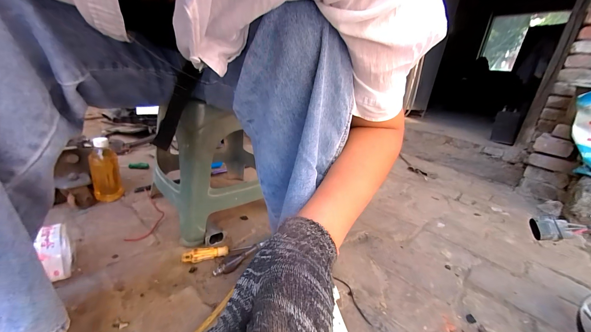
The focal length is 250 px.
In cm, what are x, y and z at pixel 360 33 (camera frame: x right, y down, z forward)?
(5.6, -11.6, 21.8)

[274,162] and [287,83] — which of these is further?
[274,162]

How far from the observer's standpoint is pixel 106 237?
0.579m

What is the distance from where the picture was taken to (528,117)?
149.7cm

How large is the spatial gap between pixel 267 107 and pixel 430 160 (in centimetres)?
150.0

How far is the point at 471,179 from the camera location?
1.251 metres

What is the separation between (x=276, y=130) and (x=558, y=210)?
1293 millimetres

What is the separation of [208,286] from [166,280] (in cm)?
8.5

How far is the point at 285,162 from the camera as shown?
0.994ft

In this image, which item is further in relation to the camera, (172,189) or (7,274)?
(172,189)

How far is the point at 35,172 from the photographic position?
0.238 m

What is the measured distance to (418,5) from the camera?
0.222 m

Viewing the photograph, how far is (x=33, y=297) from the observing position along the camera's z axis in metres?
0.230

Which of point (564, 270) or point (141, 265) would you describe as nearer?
point (141, 265)

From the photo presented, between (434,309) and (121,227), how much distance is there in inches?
28.63

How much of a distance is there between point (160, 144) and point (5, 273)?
316 millimetres

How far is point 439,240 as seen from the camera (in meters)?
0.718

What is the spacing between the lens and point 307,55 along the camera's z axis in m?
0.236

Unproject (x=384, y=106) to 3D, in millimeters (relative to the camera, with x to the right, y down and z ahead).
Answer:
(102, -69, 286)

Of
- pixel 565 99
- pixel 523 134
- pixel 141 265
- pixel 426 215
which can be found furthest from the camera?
pixel 523 134

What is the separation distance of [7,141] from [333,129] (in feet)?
0.976

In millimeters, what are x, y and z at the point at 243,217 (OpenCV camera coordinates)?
(-149, 148, 720)

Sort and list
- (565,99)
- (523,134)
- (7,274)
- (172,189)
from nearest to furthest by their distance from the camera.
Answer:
(7,274) < (172,189) < (565,99) < (523,134)
